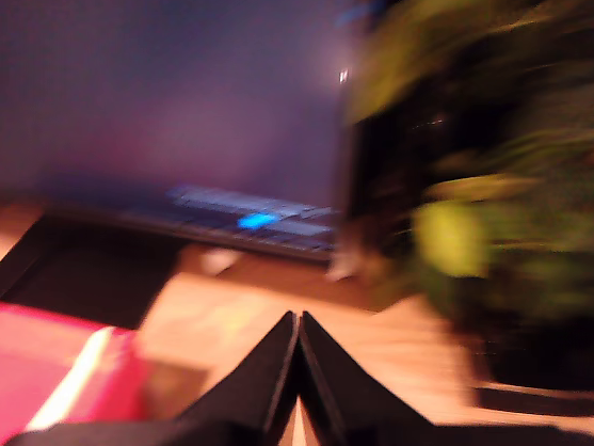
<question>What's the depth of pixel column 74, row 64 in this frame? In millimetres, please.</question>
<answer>323 millimetres</answer>
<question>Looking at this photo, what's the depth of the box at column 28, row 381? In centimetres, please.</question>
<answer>30.9 centimetres</answer>
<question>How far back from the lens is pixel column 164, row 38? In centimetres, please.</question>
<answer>29.7 centimetres</answer>
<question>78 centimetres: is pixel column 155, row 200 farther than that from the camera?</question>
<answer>no</answer>
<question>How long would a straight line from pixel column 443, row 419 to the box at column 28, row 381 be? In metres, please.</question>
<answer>0.313 metres</answer>
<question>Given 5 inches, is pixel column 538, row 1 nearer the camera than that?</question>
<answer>no</answer>
